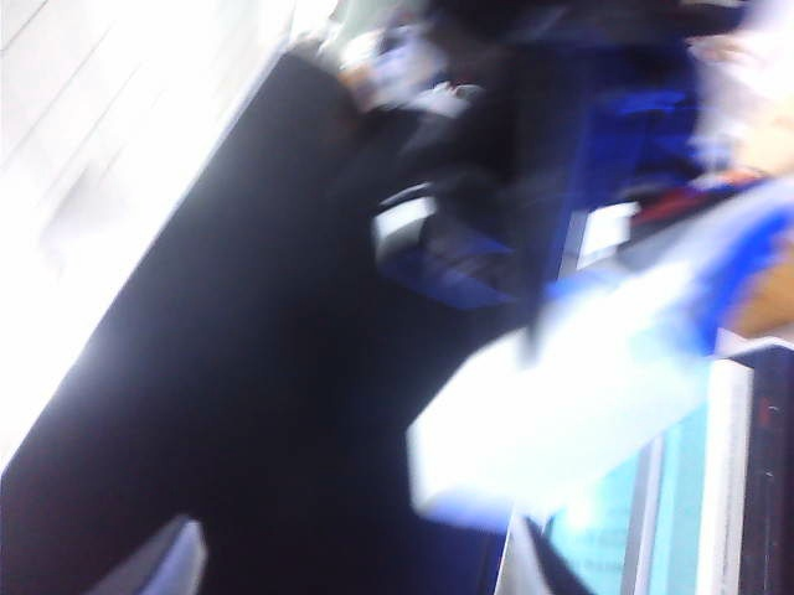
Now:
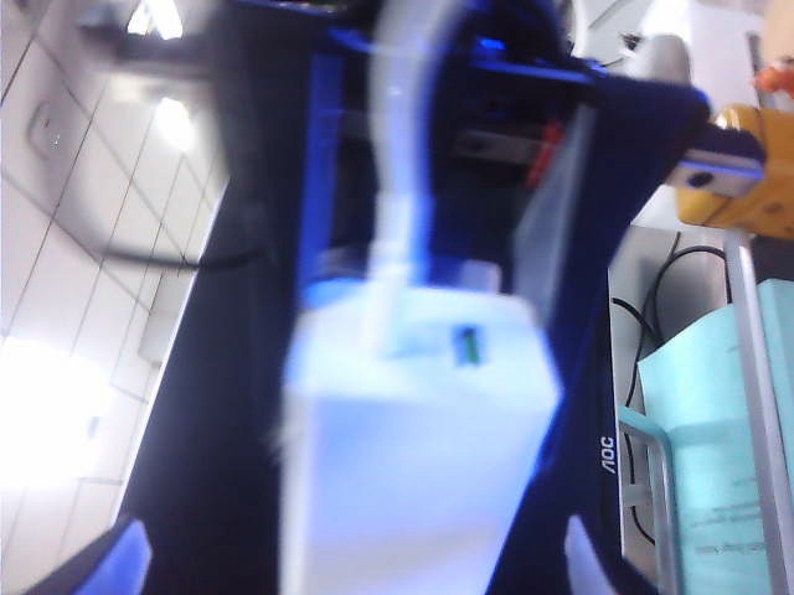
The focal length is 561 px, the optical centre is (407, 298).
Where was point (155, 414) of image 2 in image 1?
[115, 311]
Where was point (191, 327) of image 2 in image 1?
[170, 238]
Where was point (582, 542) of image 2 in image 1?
on the gripper
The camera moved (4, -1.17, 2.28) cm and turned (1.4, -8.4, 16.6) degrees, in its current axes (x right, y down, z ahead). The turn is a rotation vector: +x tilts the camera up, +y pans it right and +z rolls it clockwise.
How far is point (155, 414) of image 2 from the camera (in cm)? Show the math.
Match in image 1: (115, 311)
Lens distortion: small
With the camera's turn undone = (115, 311) rotated by (-1.4, 8.4, -16.6) degrees = (228, 390)
Parallax in x = 228 - 155 = 73 px
Pixels from centre = 228 - 407 = -179 px
Depth = (focal length × move right - pixels from centre × move ahead) / parallax = (561 × 4 - (-179) × 2.28) / 73 = (2244 - (-408.12)) / 73 = 2652.12 / 73 = 36.3 cm
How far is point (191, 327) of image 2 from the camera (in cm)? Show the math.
Match in image 1: (170, 238)
Lens distortion: small
With the camera's turn undone = (170, 238) rotated by (-1.4, 8.4, -16.6) degrees = (256, 309)
Parallax in x = 256 - 191 = 65 px
Pixels from centre = 256 - 407 = -151 px
Depth = (focal length × move right - pixels from centre × move ahead) / parallax = (561 × 4 - (-151) × 2.28) / 65 = (2244 - (-344.28)) / 65 = 2588.28 / 65 = 39.8 cm
